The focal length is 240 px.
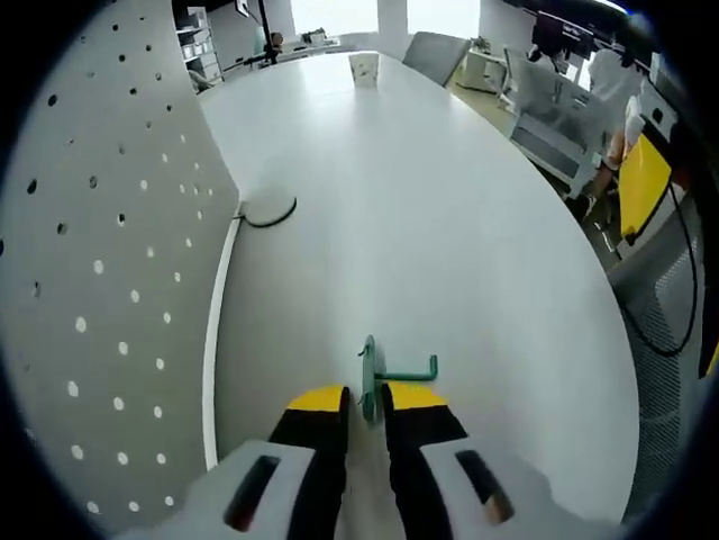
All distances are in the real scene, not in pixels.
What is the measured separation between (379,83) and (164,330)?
602mm

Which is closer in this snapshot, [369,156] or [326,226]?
[326,226]

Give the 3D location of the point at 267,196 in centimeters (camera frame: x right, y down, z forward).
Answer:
(-9.3, -7.7, 21.1)

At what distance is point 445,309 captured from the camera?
144 millimetres

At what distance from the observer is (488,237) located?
0.173 metres

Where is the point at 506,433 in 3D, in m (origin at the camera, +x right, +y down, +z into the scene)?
(0.086, 0.095, 0.099)

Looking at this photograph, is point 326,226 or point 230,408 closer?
point 230,408

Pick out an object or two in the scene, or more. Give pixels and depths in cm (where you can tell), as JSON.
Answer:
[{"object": "black cable", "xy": [269, 225]}, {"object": "white tabletop", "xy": [451, 225], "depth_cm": 18.0}, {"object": "green hook assembly", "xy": [376, 374]}, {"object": "perforated white mounting plate", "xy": [101, 259]}]

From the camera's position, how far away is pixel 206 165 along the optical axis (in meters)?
0.140

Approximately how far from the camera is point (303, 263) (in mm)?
168

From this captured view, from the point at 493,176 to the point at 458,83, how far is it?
4416 millimetres

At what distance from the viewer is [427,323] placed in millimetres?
141

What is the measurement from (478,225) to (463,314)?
83 millimetres

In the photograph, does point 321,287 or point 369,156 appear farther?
point 369,156

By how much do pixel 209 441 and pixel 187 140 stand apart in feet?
0.651

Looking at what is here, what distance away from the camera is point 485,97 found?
2678 millimetres

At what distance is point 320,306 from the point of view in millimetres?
151

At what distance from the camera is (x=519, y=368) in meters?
0.119
